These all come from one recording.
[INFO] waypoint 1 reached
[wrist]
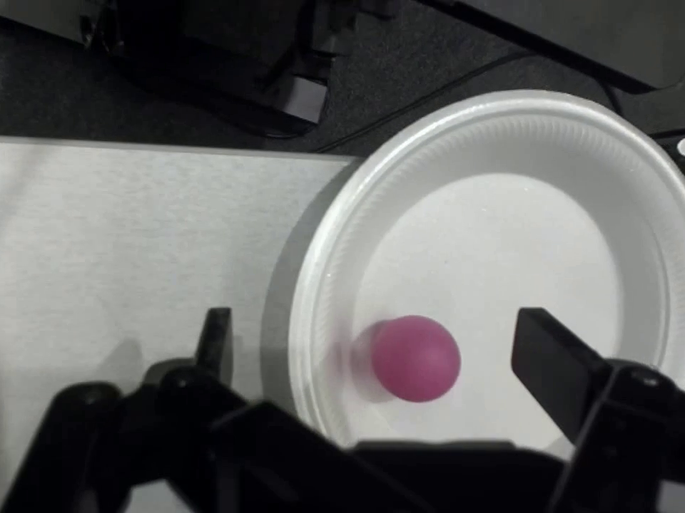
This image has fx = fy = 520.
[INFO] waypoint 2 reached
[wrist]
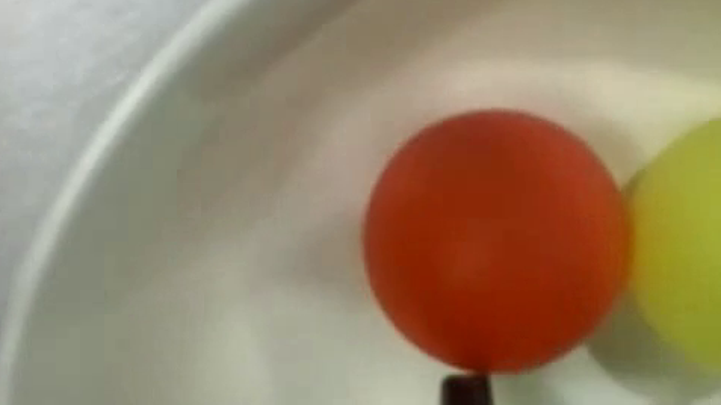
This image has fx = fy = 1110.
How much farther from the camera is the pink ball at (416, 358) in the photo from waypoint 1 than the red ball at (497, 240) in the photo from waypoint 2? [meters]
0.060m
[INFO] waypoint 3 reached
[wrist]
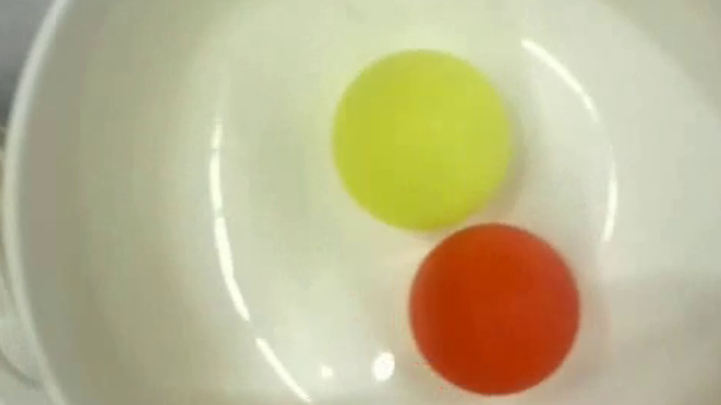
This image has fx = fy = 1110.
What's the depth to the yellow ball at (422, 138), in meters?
0.256m
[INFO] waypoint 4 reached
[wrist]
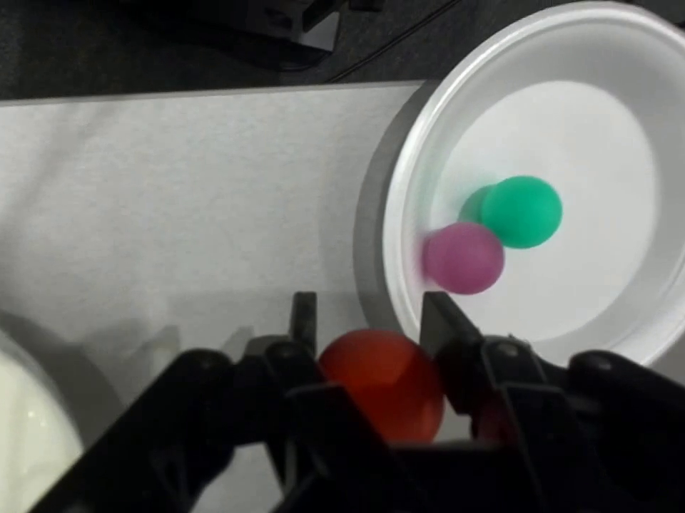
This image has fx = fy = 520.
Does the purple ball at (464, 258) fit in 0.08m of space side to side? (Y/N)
Y
